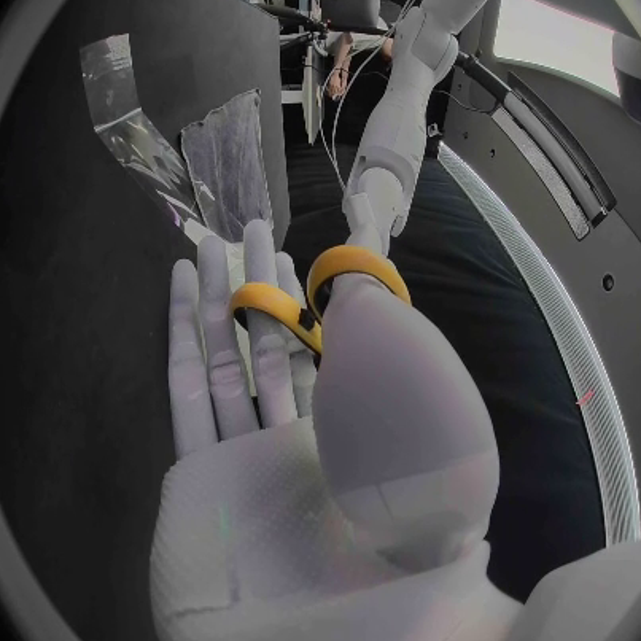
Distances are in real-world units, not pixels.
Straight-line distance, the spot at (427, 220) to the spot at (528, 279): 35.0 inches.
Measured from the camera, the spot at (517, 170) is 41.8 inches away.
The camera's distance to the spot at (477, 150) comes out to 58.4 inches.
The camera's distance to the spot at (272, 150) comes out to 21.2 inches.
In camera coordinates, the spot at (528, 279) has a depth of 42.9 inches.
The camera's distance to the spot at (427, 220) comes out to 58.6 inches.
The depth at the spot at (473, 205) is 65.1 inches.
